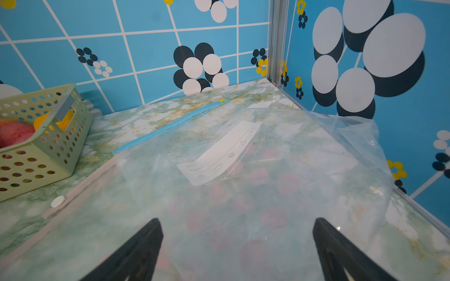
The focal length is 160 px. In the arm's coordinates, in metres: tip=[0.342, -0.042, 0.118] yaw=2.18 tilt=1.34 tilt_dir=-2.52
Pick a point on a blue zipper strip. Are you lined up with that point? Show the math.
Blue zipper strip: pixel (170, 125)
Spot straight below the gripper: (241, 274)
Gap right in the image ≈ -0.151 m
Gap up in the image ≈ 0.247 m
Image right, in the arm's axes = (cos(yaw), sin(yaw)) = (cos(2.18), sin(2.18)) = (-0.572, 0.820)
Image up, in the arm's axes = (-sin(yaw), cos(yaw)) = (-0.820, -0.572)
Move = gap right · image right + gap up · image up = -0.151 · (-0.572, 0.820) + 0.247 · (-0.820, -0.572) = (-0.116, -0.265) m
New position = tip + move = (0.342, -0.042) + (-0.116, -0.265) = (0.226, -0.307) m
Length of the move = √((-0.116)² + (-0.265)²) = 0.289 m
Lined up (within 0.02 m)? 0.289 ≥ 0.02, so no
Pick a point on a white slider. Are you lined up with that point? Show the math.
White slider: pixel (58, 201)
Spot straight below the gripper: (241, 274)
Gap right in the image ≈ -0.277 m
Gap up in the image ≈ 0.084 m
Image right, in the arm's axes = (cos(yaw), sin(yaw)) = (cos(2.18), sin(2.18)) = (-0.572, 0.820)
Image up, in the arm's axes = (-sin(yaw), cos(yaw)) = (-0.820, -0.572)
Move = gap right · image right + gap up · image up = -0.277 · (-0.572, 0.820) + 0.084 · (-0.820, -0.572) = (0.090, -0.275) m
New position = tip + move = (0.342, -0.042) + (0.090, -0.275) = (0.432, -0.317) m
Length of the move = √(0.090² + (-0.275)²) = 0.289 m
Lined up (within 0.02 m)? 0.289 ≥ 0.02, so no
